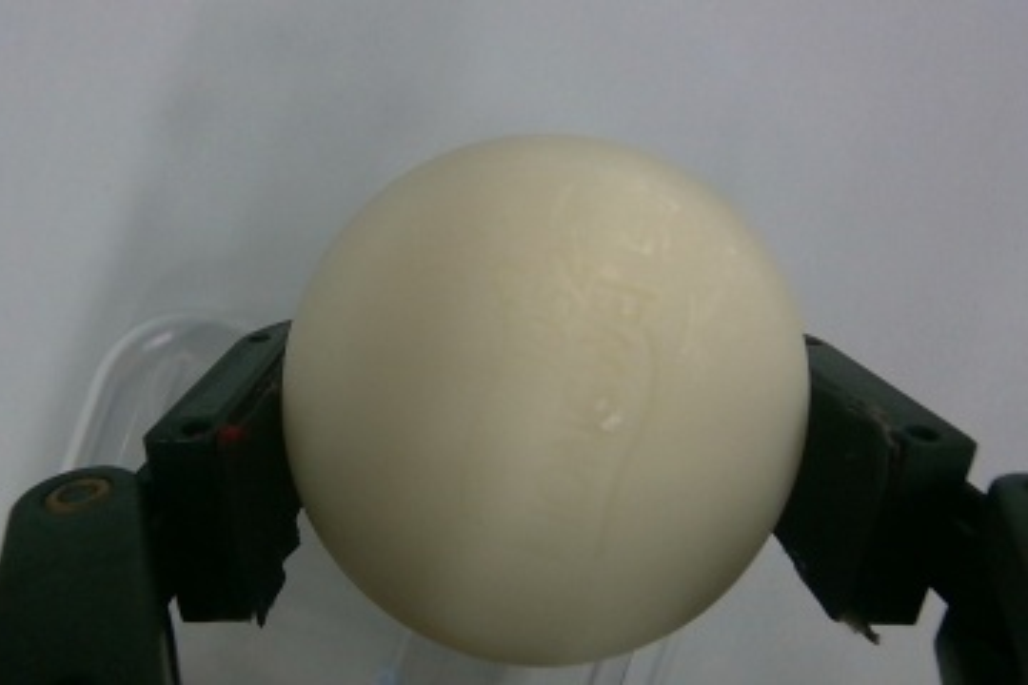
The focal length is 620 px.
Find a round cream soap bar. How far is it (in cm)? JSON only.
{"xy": [546, 375], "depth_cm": 6.7}
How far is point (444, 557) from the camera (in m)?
0.069
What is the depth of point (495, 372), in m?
0.067
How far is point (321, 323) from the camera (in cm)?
7.5
